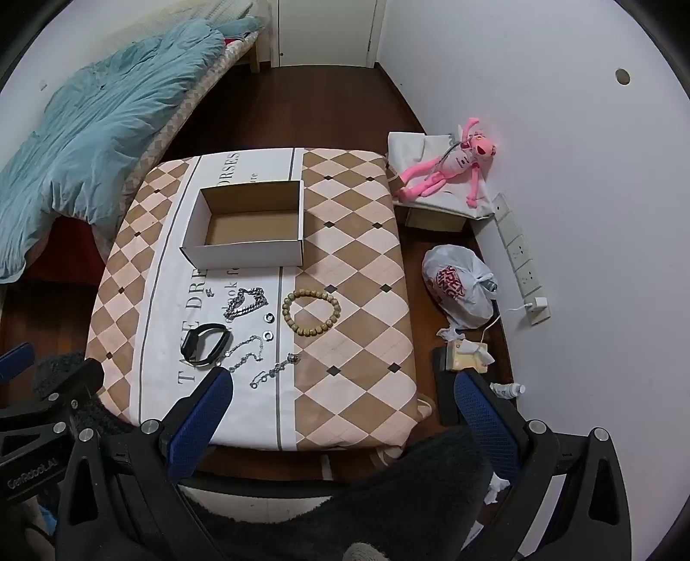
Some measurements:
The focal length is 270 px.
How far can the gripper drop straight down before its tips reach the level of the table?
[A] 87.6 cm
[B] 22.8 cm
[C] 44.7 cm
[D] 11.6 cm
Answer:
B
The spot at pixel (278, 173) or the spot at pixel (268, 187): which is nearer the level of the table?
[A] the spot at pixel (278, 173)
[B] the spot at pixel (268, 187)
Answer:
A
